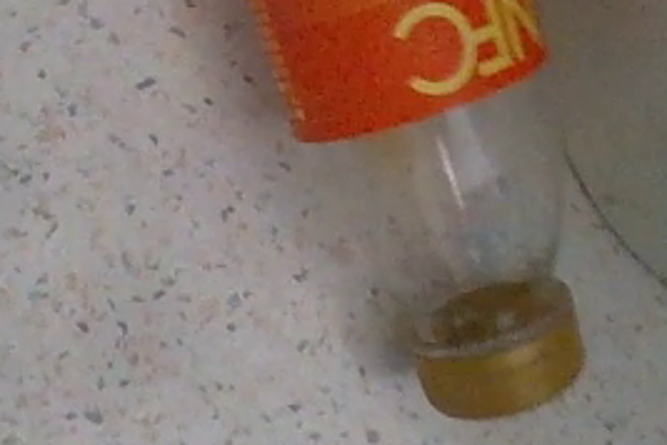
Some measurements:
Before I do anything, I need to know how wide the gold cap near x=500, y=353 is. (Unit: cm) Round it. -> 4 centimeters
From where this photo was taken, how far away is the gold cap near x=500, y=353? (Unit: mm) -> 212 millimeters
